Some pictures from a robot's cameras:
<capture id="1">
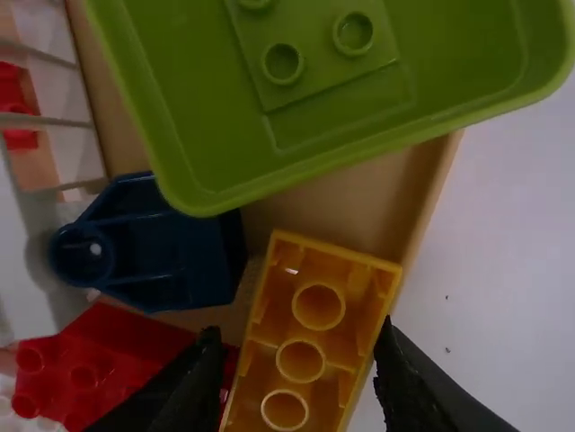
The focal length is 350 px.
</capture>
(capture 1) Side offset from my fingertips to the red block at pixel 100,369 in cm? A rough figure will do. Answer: 6 cm left
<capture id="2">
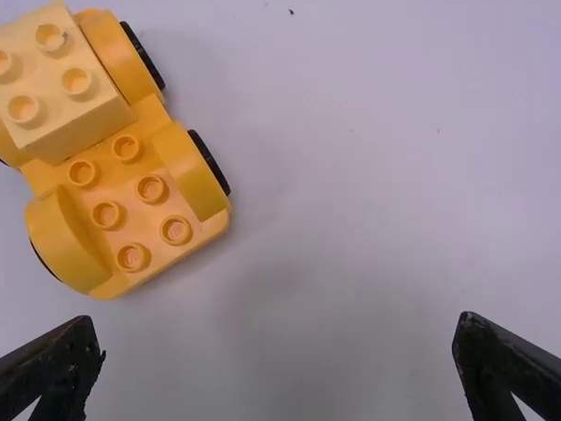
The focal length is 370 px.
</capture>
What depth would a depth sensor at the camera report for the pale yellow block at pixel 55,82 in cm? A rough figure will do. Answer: 11 cm
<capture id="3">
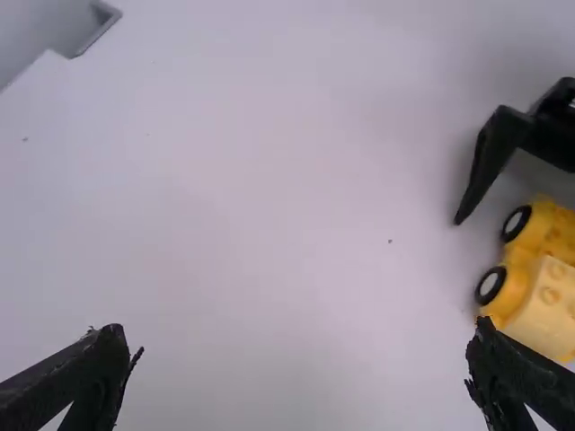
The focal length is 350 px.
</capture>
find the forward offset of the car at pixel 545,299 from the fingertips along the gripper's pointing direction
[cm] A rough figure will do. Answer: 8 cm
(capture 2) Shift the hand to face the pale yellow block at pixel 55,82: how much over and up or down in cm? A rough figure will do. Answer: 6 cm left, then 6 cm up
